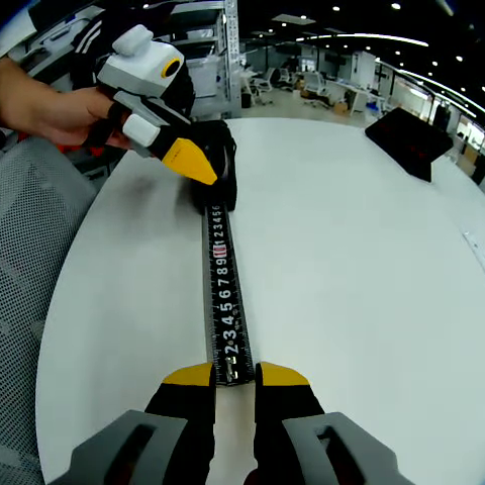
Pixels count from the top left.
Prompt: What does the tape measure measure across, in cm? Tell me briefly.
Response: I'd put it at 2.3 cm.

